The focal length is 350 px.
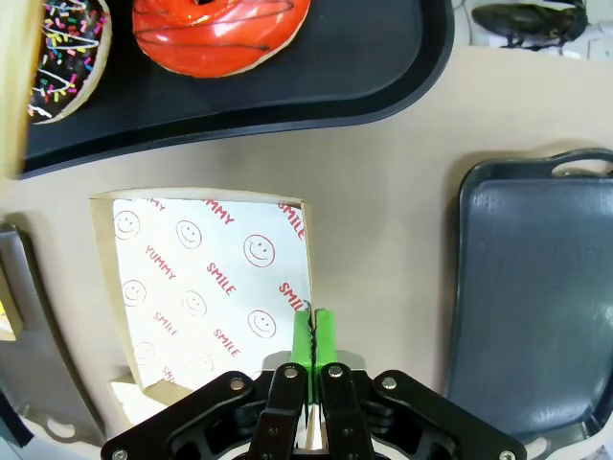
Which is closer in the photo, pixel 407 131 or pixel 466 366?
pixel 407 131

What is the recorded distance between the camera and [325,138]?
0.28 metres

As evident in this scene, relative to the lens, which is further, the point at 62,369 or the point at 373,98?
the point at 62,369

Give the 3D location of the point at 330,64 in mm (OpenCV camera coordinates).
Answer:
(19, -140, 256)

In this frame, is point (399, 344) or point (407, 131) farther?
point (399, 344)

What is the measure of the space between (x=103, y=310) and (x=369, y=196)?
0.33m

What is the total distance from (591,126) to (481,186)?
0.474 ft

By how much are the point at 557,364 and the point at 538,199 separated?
0.21m

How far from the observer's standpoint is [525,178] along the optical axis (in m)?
0.27

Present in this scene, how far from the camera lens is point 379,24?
0.24 metres

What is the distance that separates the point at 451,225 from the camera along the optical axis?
0.29 m

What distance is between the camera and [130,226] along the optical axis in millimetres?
180

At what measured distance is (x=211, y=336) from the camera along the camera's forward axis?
0.18 meters

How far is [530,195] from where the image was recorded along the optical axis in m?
0.27

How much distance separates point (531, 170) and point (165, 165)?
0.33 meters

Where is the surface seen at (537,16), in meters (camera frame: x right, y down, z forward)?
(0.215, -0.207, 0.223)

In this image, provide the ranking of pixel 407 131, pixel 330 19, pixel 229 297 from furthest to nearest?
pixel 407 131 → pixel 330 19 → pixel 229 297

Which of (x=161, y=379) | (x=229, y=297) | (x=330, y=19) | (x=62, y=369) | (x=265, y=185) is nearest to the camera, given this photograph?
(x=229, y=297)

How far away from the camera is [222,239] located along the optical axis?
164 mm

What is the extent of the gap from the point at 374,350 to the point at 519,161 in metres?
0.23

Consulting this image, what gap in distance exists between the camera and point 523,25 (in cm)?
22.9

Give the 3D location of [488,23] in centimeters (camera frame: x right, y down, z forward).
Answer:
(15.9, -18.9, 23.5)

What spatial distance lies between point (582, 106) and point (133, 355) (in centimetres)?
43.9
